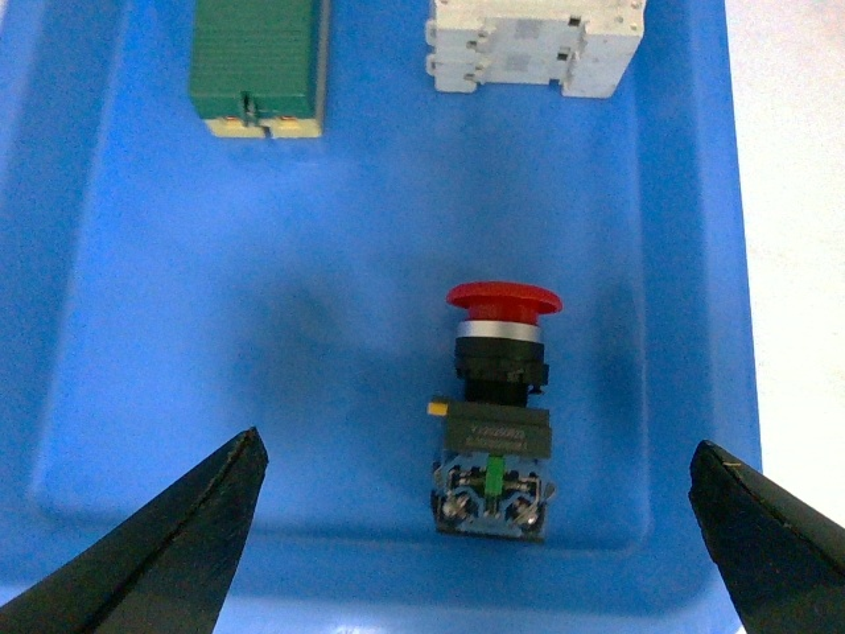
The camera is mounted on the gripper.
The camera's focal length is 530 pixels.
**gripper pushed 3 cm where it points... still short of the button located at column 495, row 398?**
yes

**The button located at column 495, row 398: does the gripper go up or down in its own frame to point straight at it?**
down

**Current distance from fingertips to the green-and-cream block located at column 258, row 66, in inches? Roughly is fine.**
6 in

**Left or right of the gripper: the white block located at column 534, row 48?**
right

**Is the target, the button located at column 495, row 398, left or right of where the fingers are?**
right

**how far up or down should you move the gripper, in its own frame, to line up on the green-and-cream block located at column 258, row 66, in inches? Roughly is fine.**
2 in up

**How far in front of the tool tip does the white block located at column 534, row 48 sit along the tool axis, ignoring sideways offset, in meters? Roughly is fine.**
0.14 m

